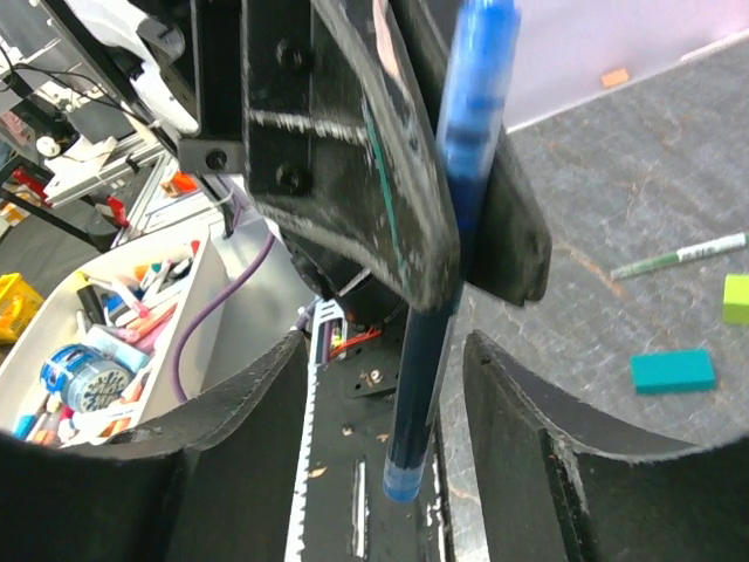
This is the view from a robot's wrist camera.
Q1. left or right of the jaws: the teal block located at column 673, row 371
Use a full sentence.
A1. The teal block located at column 673, row 371 lies to the gripper's right.

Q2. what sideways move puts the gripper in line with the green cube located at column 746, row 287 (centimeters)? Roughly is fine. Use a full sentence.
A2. The arm's lateral step to align the jaws with the green cube located at column 746, row 287 is 25 centimetres right.

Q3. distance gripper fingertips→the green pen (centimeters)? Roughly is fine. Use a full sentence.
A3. The green pen is located 37 centimetres from the end effector's fingertips.

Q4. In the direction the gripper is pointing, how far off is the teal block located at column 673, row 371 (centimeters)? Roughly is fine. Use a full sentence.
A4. Along the tool axis, the teal block located at column 673, row 371 sits beyond the tool tip by 9 centimetres.

